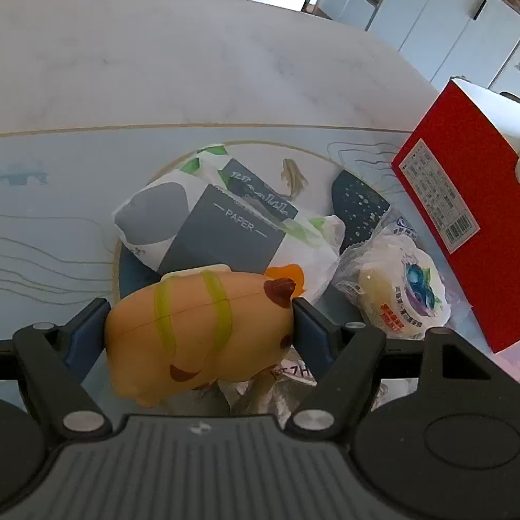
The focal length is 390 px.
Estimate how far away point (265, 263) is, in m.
0.19
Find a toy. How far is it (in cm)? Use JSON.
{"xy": [197, 328], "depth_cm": 11.7}
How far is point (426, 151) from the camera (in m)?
0.30
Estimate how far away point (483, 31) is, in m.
1.53
